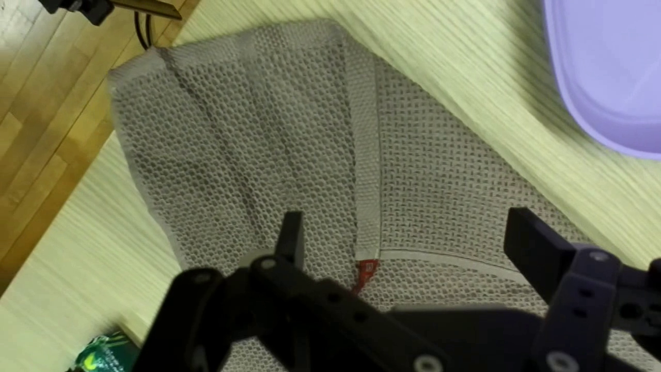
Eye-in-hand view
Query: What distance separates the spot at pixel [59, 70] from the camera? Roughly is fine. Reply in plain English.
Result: Approximately 109 cm.
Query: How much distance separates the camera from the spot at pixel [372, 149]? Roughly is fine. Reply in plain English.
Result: Estimated at 24 cm.
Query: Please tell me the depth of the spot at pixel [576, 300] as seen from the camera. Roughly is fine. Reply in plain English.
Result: The camera is 9 cm from the spot at pixel [576, 300].
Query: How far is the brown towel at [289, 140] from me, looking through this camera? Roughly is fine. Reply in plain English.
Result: The brown towel at [289, 140] sits about 26 cm away.
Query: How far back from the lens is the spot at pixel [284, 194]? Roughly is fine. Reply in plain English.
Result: Around 27 cm.
